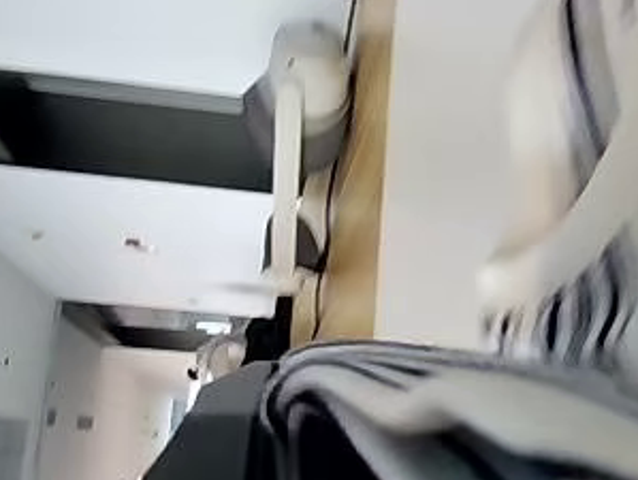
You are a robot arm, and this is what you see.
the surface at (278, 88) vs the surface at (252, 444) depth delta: 56.9 cm
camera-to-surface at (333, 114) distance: 64.9 cm
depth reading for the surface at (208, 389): 8.0 cm
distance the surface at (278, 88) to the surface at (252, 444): 59.2 cm
